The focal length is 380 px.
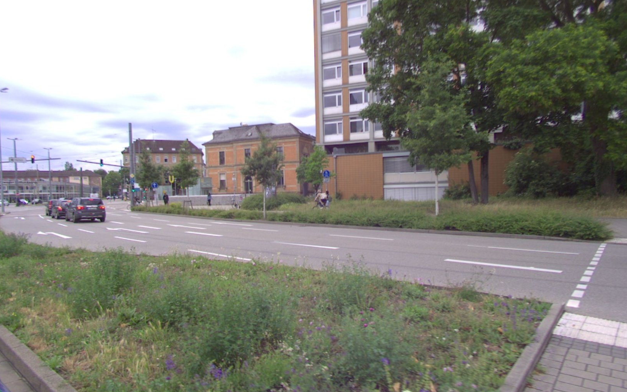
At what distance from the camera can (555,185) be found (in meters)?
28.4

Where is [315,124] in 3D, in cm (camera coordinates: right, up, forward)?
(27, 938, 5210)

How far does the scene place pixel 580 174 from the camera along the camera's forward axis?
1119 inches

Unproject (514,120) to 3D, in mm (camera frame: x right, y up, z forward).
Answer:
(8791, 3200, 17157)

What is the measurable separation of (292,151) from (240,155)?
10.0 m

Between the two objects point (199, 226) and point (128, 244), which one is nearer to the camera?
point (128, 244)

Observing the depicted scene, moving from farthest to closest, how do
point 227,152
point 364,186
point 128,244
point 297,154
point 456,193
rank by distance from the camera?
point 227,152 > point 297,154 > point 364,186 > point 456,193 > point 128,244

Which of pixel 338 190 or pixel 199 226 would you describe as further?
pixel 338 190

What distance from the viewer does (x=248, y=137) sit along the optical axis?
2752 inches

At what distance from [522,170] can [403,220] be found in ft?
58.5

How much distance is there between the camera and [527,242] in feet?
41.7

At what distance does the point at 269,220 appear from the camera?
2327 centimetres

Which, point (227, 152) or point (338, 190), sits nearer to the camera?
point (338, 190)

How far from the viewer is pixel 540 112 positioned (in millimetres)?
16788

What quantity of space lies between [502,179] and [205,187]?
46.5m

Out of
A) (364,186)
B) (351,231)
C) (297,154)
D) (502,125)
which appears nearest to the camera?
(351,231)

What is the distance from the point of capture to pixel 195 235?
55.5 ft

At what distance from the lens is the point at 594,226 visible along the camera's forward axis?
39.6 feet

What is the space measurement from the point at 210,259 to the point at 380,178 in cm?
2859

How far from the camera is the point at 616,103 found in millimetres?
16296

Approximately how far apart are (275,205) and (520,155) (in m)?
20.2

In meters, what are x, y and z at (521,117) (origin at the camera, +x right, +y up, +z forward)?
(9.87, 3.62, 18.70)

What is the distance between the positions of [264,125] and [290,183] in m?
12.7
